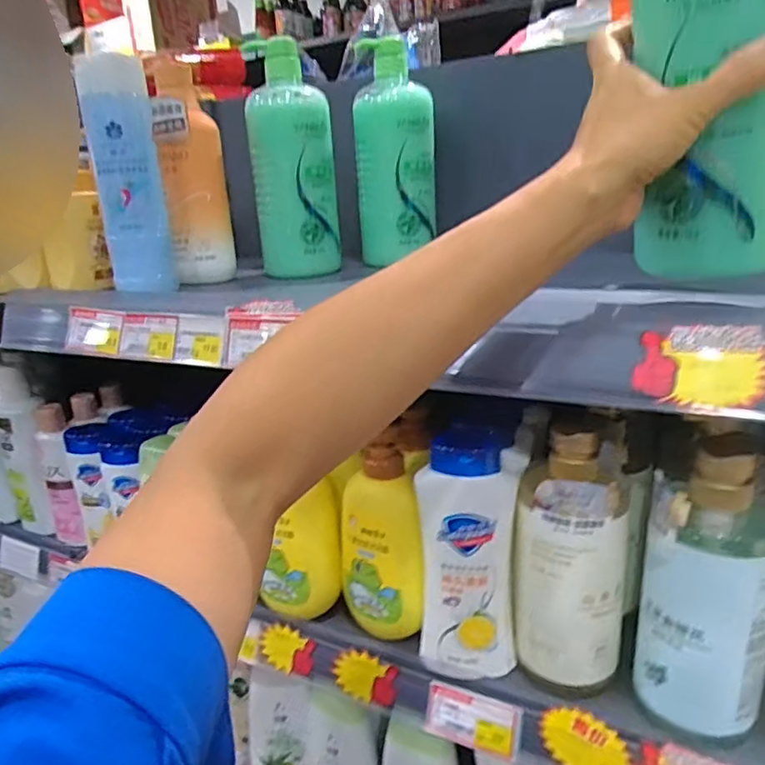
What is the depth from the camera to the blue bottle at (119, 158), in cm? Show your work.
Opposite edges: (105, 52), (151, 292)
Physical size parallel to the image plane ≈ 22.6 cm
Apparent size = √((151 − 105)² + (292 − 52)²) = 244 px
Focal length ≈ 580 px
Distance from the camera = focal length × physical size ÷ apparent size = 580 × 22.6 ÷ 244 = 53.7 cm
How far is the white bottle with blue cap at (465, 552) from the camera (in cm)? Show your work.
Opposite edges: (464, 425), (464, 678)
Physical size parallel to the image plane ≈ 20.6 cm
Apparent size = 678 − 425 = 253 px
Distance from the camera = focal length × physical size ÷ apparent size = 580 × 20.6 ÷ 253 = 47.2 cm
